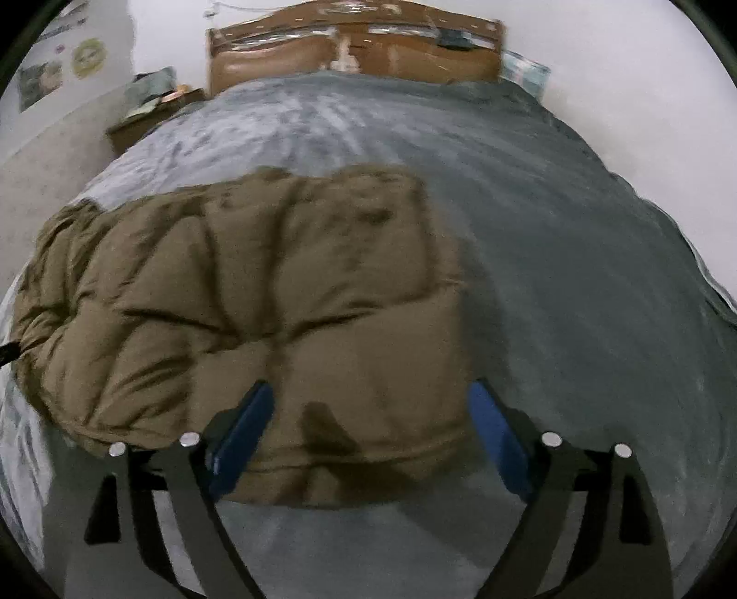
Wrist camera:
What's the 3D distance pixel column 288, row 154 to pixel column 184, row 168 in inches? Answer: 10.9
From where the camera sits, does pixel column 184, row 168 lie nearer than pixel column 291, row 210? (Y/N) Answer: N
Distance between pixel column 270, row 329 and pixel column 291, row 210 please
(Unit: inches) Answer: 3.6
